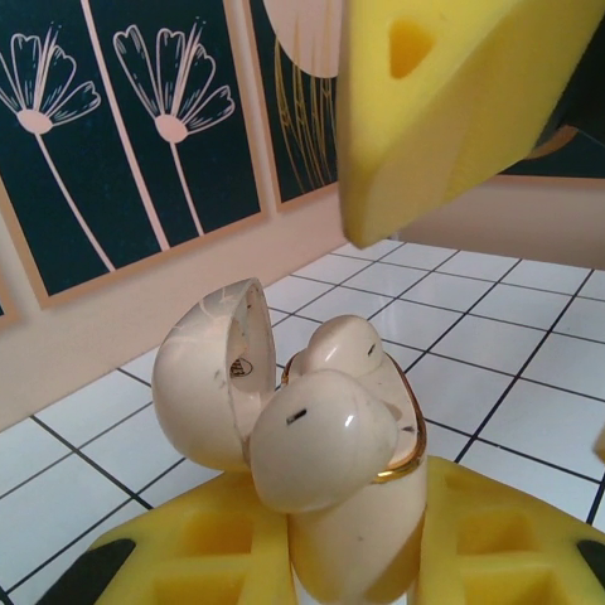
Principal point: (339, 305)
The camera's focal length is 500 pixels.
Tell me the x, y and z of the cream earbud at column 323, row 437 as seen from the camera, in mm, with x right, y down, z forward.
(-2, 17, 65)

